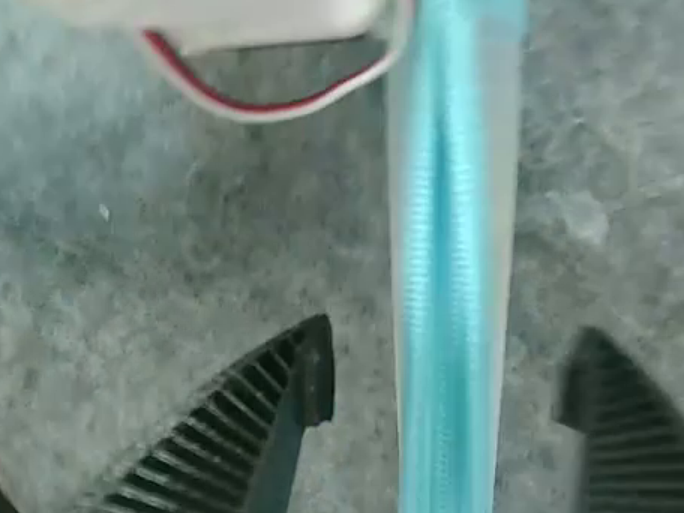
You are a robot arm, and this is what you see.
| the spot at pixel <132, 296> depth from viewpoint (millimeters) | 242 |
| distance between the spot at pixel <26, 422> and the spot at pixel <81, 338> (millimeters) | 38 |
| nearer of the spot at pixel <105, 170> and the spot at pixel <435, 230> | spot at pixel <435, 230> |
